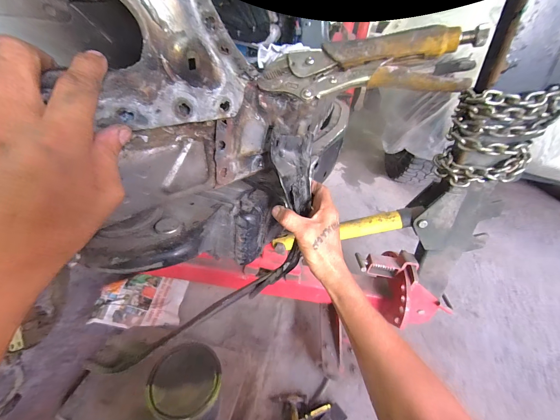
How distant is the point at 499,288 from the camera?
1190 mm

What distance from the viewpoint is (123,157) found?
0.22 metres

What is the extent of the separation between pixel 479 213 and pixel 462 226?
0.173ft

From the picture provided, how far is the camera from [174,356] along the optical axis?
24.75 inches

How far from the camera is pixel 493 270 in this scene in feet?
4.22

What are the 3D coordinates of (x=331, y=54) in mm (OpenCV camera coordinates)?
(54, -164, 263)

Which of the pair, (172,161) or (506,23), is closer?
(172,161)

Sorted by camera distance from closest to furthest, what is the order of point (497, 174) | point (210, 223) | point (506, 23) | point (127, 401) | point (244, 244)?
point (210, 223), point (244, 244), point (506, 23), point (497, 174), point (127, 401)

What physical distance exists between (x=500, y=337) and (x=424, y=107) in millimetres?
1348

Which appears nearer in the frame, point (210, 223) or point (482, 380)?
point (210, 223)

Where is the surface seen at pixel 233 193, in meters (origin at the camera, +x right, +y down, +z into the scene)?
(-0.071, -0.025, 0.382)

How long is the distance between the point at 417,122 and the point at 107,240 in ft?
6.25

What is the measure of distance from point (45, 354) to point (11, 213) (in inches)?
37.11

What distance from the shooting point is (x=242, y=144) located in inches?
12.65

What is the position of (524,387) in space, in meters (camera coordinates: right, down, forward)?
(0.866, 0.631, 0.886)

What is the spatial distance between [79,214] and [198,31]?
189mm

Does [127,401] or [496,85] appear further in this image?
[127,401]

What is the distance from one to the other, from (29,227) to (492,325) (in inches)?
57.13

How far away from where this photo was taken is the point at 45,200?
14.3cm

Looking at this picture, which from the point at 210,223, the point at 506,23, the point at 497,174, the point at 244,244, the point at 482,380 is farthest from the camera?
the point at 482,380

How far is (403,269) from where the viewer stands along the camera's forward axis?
80.8 centimetres

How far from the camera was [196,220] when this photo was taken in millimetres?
318

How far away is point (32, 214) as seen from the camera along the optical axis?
143 millimetres
